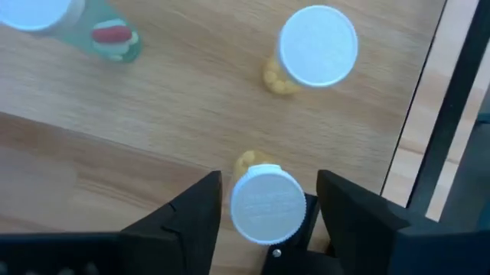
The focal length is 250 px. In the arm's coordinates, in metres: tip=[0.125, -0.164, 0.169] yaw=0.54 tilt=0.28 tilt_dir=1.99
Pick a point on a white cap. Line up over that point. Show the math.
White cap: pixel (268, 207)
Where the gripper would land: (273, 179)
Offset right in the image ~ -0.005 m
Offset up in the image ~ -0.002 m
Image right, in the arm's axes = (cos(yaw), sin(yaw)) = (cos(0.54), sin(0.54)) = (0.858, 0.514)
Image up, in the arm's axes = (-sin(yaw), cos(yaw)) = (-0.514, 0.858)
Move = offset right * image right + offset up * image up = -0.005 * (0.858, 0.514) + (-0.002) * (-0.514, 0.858) = (-0.003, -0.004) m
Goal = tip + move = (0.125, -0.164) + (-0.003, -0.004) = (0.122, -0.168) m
Length of the move = sqrt((-0.003)**2 + (-0.004)**2) = 0.005 m
Lined up before the move (within 0.02 m)? 0.005 < 0.02, so yes
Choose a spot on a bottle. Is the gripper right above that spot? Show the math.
Bottle: pixel (82, 22)
Where the gripper would land: (273, 179)
Offset right in the image ~ -0.068 m
Offset up in the image ~ 0.059 m
Image right, in the arm's axes = (cos(yaw), sin(yaw)) = (cos(0.54), sin(0.54)) = (0.858, 0.514)
Image up, in the arm's axes = (-sin(yaw), cos(yaw)) = (-0.514, 0.858)
Move = offset right * image right + offset up * image up = -0.068 * (0.858, 0.514) + 0.059 * (-0.514, 0.858) = (-0.089, 0.016) m
Goal = tip + move = (0.125, -0.164) + (-0.089, 0.016) = (0.036, -0.148) m
Length of the move = sqrt((-0.089)**2 + 0.016**2) = 0.090 m
Lined up (within 0.02 m)? 0.090 >= 0.02, so no
